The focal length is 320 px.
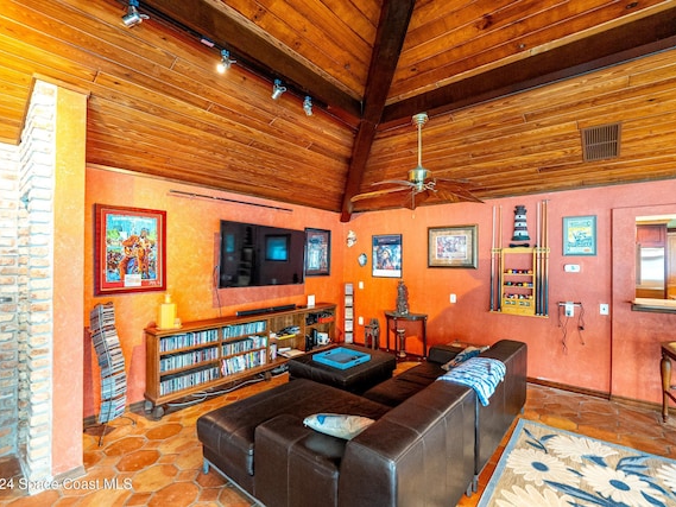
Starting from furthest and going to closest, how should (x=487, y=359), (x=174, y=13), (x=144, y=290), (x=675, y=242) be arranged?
(x=675, y=242) > (x=144, y=290) > (x=487, y=359) > (x=174, y=13)

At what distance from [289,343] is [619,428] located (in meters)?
3.99

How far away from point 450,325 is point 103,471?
13.9 ft

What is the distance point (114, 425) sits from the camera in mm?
3166

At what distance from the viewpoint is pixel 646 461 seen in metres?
2.47

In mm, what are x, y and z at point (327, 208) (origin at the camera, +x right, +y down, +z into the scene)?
(-175, -810, 5704)

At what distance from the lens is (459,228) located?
187 inches

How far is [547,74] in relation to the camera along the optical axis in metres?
2.64

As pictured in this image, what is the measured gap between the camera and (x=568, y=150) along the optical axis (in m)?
3.44

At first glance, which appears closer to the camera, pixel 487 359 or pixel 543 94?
pixel 487 359

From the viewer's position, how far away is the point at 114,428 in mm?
3122

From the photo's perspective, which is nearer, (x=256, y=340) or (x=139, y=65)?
(x=139, y=65)

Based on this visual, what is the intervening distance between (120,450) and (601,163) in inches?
219

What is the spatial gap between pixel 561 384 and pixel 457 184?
10.2ft

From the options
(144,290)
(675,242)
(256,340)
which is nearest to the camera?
(144,290)

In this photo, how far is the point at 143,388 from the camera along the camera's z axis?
140 inches

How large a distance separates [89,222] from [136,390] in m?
1.82

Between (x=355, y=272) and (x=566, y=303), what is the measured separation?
3295mm

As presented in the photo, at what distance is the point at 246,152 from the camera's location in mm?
3804

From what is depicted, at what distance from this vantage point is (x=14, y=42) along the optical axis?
212 cm

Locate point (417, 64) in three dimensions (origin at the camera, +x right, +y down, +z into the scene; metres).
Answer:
(0.82, -1.92, 3.20)

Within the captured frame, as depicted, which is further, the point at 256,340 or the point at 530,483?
the point at 256,340

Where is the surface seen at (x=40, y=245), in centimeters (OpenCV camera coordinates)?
(-205, -6, 229)
